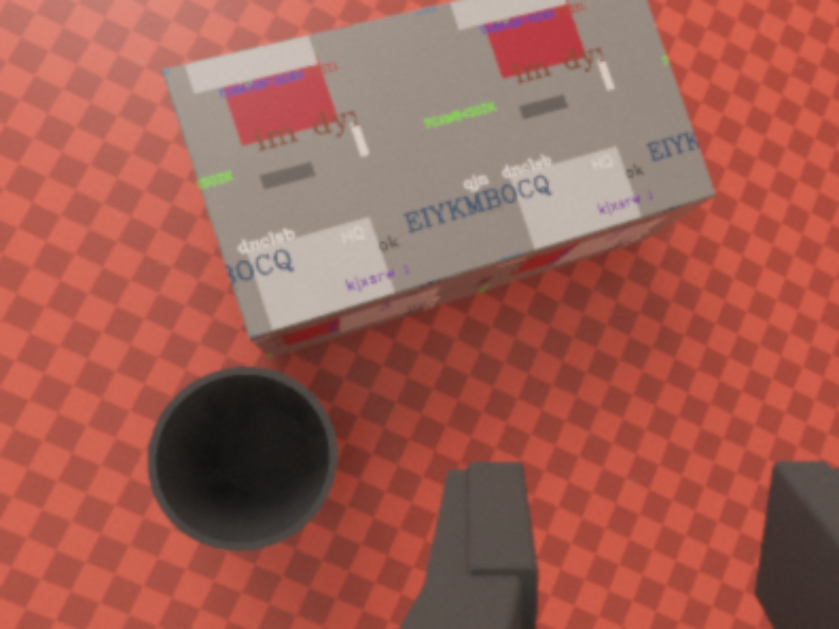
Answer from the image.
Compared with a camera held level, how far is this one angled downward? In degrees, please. 80
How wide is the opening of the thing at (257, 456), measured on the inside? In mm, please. 57
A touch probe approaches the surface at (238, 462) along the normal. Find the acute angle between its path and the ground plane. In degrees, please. 90
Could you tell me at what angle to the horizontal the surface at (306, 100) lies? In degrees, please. 0
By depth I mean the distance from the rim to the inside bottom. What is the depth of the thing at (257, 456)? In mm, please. 67
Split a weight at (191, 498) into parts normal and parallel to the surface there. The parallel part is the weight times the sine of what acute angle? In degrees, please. 84
